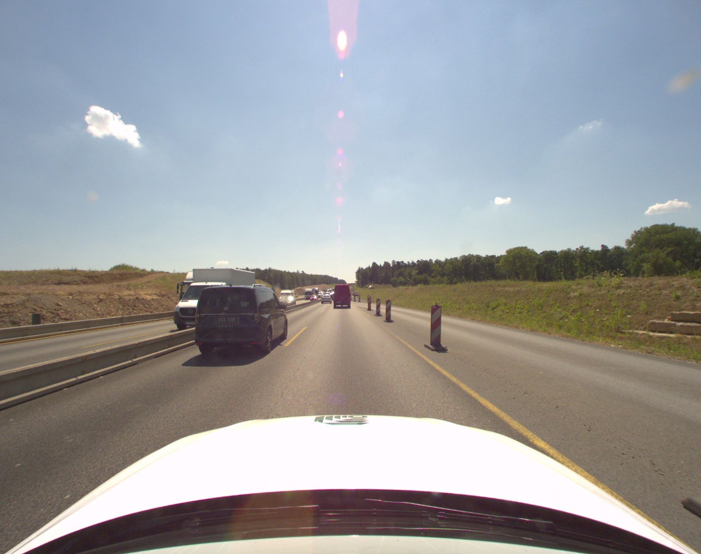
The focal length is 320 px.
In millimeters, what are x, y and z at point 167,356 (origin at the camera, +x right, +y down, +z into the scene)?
(-4571, 1964, 7785)

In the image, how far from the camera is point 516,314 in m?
20.7

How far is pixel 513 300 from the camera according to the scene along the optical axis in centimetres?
2322

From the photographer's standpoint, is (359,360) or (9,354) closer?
(359,360)

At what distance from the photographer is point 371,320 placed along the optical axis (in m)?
18.7

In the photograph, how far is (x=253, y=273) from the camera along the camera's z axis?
2040cm

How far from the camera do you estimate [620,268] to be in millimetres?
16550

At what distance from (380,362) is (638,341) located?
1052cm

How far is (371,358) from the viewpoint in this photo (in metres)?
7.61

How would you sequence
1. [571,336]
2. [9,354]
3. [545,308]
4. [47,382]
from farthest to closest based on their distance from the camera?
[545,308] > [571,336] > [9,354] > [47,382]

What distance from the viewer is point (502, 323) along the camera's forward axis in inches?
658

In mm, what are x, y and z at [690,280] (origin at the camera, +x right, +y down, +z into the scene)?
(13408, 151, 13434)

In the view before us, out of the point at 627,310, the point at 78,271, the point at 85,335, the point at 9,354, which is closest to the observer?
the point at 9,354

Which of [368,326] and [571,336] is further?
[368,326]

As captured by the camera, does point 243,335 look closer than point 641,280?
Yes

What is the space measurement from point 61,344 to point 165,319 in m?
11.1

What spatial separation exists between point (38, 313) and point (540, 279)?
3485cm

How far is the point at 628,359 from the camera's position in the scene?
24.3 feet

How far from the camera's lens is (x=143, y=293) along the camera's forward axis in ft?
212

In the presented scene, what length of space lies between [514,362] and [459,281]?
131 feet

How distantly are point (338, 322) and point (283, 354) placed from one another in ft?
30.5

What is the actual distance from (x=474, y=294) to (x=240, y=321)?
27.7 metres

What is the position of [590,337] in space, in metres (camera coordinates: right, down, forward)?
(8.44, 2.12, 11.71)
